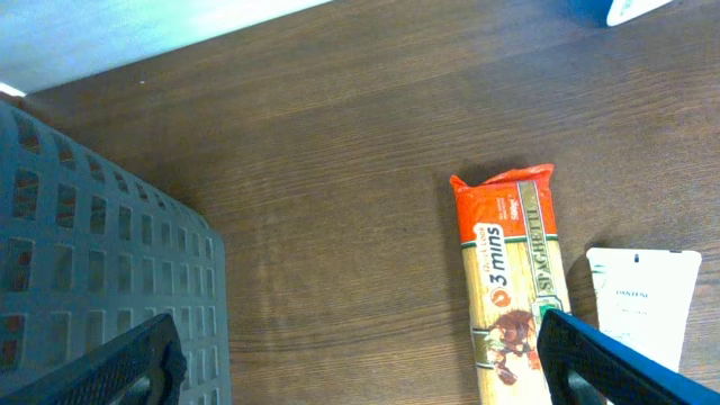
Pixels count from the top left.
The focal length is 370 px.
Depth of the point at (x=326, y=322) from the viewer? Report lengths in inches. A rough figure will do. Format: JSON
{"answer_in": 15}
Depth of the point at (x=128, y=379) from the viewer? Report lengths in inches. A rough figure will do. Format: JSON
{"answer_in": 3}
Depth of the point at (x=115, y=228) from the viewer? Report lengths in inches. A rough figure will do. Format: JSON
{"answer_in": 9}
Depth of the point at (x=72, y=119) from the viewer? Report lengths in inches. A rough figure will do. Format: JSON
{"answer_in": 20}
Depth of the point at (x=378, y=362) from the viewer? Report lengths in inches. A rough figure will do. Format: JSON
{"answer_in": 14}
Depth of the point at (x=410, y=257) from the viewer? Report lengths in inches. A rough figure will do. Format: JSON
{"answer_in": 15}
